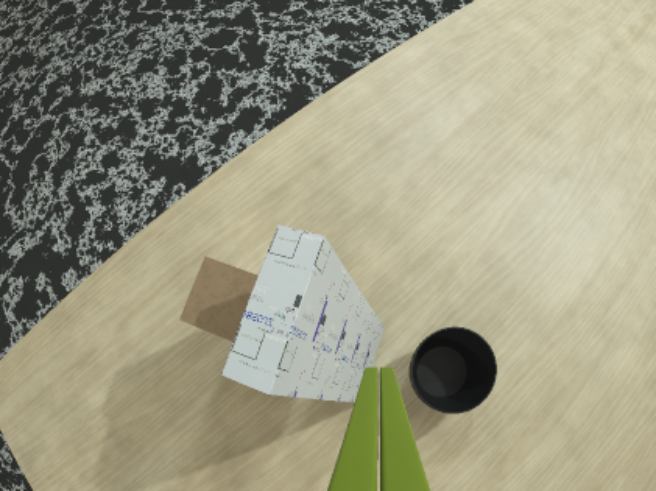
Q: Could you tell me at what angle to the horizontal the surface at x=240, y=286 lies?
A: 0 degrees
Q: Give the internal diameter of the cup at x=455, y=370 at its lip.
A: 8 cm
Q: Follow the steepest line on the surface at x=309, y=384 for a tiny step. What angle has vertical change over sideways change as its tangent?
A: 78 degrees
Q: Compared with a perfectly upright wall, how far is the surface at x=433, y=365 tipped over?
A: 90 degrees
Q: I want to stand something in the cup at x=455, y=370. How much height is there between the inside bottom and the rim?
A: 5 cm
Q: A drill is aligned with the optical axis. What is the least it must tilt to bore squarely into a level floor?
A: 19 degrees
